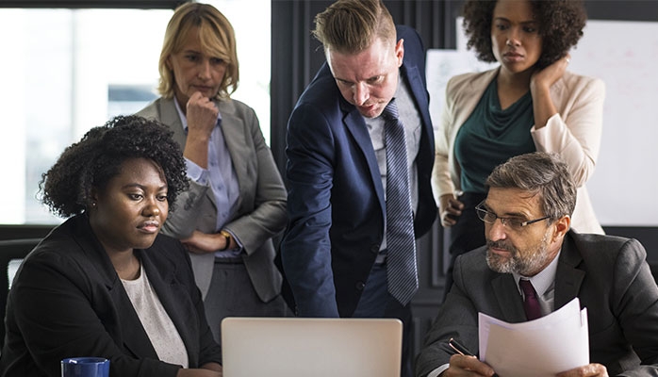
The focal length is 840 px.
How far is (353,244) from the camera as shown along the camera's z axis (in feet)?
8.64

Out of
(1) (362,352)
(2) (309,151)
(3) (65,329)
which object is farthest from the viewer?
(2) (309,151)

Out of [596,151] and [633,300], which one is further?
[596,151]

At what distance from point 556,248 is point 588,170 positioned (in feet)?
1.84

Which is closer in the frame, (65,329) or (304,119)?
(65,329)

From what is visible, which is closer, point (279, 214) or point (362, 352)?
point (362, 352)

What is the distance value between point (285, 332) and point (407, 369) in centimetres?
155

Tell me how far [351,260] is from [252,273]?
0.41 meters

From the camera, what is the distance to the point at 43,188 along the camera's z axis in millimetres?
2354

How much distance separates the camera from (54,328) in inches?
78.9

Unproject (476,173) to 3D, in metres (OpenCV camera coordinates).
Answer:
(0.50, -0.05, 2.81)

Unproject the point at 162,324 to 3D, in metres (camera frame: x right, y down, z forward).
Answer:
(-0.45, 0.37, 2.25)

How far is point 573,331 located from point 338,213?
106 cm

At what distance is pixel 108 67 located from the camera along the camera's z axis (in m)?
3.95

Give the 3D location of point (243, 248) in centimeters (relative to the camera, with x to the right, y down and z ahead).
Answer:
(-29, 20, 280)

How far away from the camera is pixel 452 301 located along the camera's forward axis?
2.30 meters

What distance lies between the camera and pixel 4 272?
2406 millimetres

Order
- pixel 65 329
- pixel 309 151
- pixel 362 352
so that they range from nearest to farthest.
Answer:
pixel 362 352 < pixel 65 329 < pixel 309 151

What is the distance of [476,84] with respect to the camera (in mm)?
2939

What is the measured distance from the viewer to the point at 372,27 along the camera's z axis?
2369 millimetres

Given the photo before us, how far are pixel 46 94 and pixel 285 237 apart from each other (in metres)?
1.93

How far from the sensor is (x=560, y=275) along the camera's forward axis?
219cm

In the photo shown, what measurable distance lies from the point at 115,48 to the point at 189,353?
212 cm
